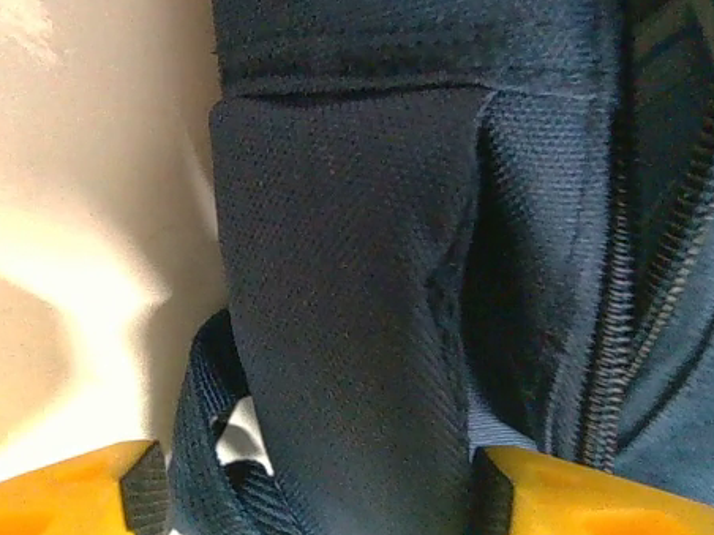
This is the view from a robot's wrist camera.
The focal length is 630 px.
Question: The zipper at pixel (x=627, y=275) is how far from the camera? In inches, please.
Answer: 3.1 inches

Question: Verify: the point at (x=206, y=461) has smaller depth from the camera than the point at (x=496, y=108).
Answer: no

Question: how far is it the zipper at pixel (x=627, y=275) to the point at (x=163, y=97)
In inches, please.
Answer: 2.8 inches

Question: Depth check: is the point at (x=433, y=119) in front of the point at (x=114, y=134) from the camera's point of view?
Answer: yes

Question: Tell me: the point at (x=705, y=187) or the point at (x=163, y=97), which is nearer the camera?
Answer: the point at (x=705, y=187)

Question: Checking: how far is the point at (x=588, y=97) from my camera right now? In inches, please.
Answer: 2.7 inches

